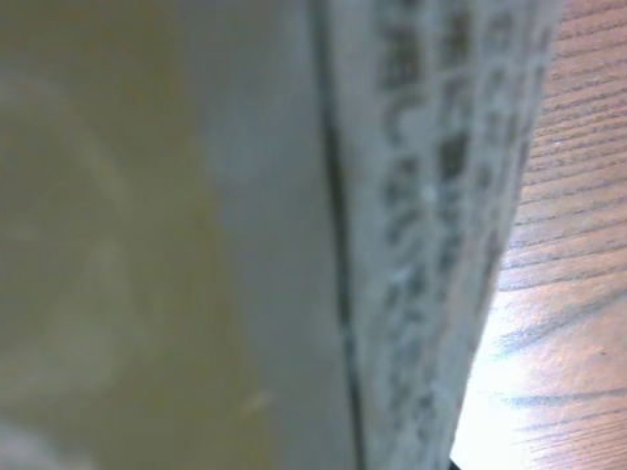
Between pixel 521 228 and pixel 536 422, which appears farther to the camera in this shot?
pixel 536 422

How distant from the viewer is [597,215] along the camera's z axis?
0.435ft

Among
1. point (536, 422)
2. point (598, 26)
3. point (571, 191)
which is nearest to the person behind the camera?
point (598, 26)

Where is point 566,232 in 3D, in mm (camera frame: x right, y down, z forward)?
(84, -1, 135)

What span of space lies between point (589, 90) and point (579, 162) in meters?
0.022

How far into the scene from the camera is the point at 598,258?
5.58 inches

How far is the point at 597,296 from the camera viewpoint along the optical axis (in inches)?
5.95

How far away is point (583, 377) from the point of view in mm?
176

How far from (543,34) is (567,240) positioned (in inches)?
2.68

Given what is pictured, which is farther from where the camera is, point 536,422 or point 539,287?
point 536,422

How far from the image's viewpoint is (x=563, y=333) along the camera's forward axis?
0.160m

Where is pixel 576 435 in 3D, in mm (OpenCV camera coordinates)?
(130, 99, 200)

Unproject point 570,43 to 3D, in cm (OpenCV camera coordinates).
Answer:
(6.6, -4.9, 10.4)

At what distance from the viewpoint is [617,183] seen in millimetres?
127

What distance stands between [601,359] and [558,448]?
6.4cm

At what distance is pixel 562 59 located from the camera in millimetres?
106

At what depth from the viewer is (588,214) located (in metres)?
0.132

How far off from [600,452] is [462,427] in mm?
90

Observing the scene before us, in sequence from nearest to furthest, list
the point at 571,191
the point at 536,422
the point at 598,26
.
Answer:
1. the point at 598,26
2. the point at 571,191
3. the point at 536,422

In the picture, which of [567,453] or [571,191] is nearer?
[571,191]

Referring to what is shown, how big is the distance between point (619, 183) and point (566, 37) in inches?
2.08

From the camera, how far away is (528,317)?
0.505 ft

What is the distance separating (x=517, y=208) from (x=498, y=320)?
4.7 cm
